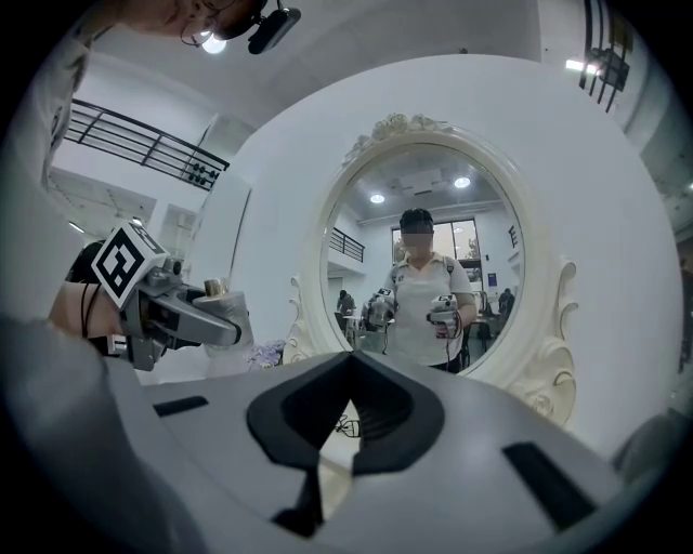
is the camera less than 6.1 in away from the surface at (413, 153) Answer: no
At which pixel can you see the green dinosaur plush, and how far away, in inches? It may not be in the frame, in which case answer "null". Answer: null
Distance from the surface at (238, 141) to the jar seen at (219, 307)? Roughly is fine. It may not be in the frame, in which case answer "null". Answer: 189 in
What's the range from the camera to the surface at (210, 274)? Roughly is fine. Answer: 33 in
